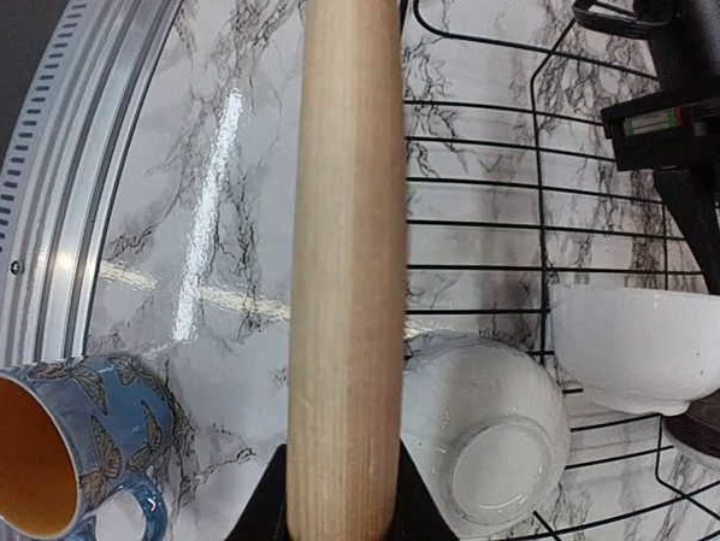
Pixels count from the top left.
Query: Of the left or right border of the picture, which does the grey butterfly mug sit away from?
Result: Right.
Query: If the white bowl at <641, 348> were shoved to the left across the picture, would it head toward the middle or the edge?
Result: The middle.
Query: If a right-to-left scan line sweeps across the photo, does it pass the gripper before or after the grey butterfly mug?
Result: Before.
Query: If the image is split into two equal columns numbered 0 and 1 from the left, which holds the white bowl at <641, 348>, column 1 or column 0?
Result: Column 1.
